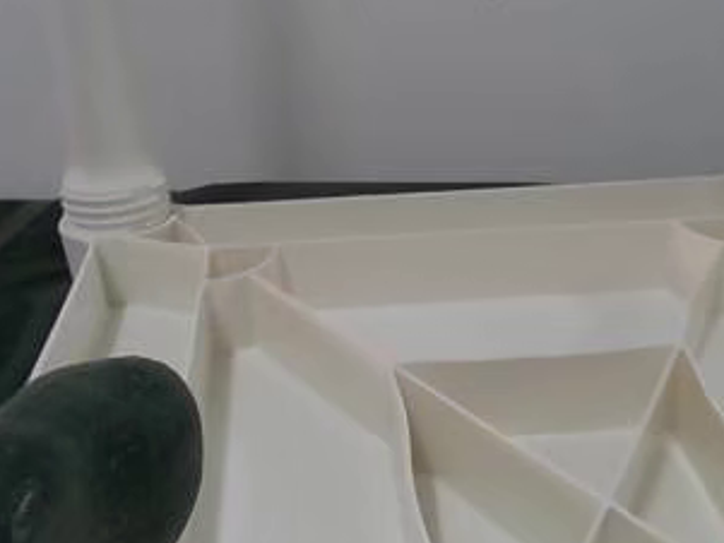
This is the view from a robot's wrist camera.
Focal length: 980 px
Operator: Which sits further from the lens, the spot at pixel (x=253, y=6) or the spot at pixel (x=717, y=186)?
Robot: the spot at pixel (x=253, y=6)
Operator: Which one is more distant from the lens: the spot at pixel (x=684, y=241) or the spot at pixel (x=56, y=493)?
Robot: the spot at pixel (x=684, y=241)
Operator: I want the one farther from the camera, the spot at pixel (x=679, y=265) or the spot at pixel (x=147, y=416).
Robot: the spot at pixel (x=679, y=265)
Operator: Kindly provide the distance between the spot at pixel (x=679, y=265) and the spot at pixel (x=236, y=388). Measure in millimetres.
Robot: 194 mm
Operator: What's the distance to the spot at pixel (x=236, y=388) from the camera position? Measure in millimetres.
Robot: 361 mm
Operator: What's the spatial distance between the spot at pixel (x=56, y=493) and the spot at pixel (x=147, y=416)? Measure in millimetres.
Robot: 22 mm
